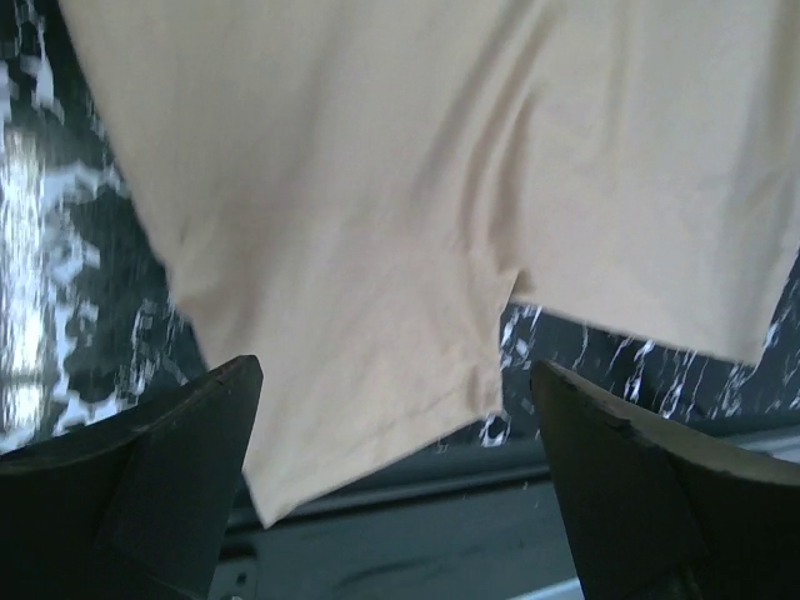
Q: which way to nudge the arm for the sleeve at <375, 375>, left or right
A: left
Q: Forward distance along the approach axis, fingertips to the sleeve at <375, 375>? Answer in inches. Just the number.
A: 3.2
